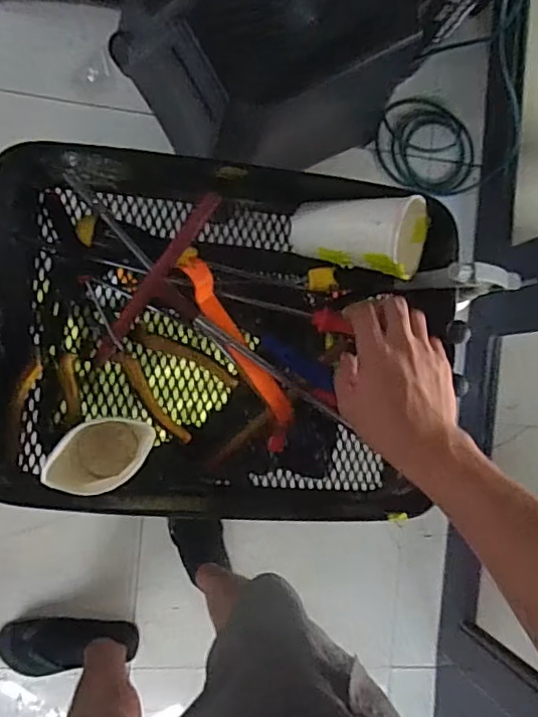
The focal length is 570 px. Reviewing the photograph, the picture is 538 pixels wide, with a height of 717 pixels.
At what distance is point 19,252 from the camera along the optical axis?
1.778 feet

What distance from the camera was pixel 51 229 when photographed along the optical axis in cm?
55.0

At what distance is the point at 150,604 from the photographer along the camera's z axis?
1176mm

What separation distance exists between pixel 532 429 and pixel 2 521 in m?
1.22

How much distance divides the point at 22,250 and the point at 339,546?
1.02 metres

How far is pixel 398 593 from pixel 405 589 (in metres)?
0.02

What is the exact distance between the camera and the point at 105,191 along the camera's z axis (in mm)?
547

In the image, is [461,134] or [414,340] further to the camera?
[461,134]

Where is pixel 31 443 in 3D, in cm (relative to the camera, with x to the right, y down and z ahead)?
(-22.6, 8.2, 53.4)

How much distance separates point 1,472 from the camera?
0.51 meters

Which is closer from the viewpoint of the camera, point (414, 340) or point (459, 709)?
point (414, 340)

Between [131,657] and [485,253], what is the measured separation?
45.84 inches

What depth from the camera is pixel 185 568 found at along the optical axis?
3.857ft

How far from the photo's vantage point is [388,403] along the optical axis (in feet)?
1.50

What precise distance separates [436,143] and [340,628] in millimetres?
1142

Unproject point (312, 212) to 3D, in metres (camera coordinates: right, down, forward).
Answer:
(0.042, -0.143, 0.570)

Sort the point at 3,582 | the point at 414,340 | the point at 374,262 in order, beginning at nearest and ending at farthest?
1. the point at 414,340
2. the point at 374,262
3. the point at 3,582

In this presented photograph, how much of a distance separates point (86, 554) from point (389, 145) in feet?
3.83

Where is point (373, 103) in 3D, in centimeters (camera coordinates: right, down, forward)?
(23.2, -56.8, 130.2)

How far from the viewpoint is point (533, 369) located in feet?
4.51

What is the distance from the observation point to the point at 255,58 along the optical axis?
93.7 centimetres

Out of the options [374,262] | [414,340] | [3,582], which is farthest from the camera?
[3,582]
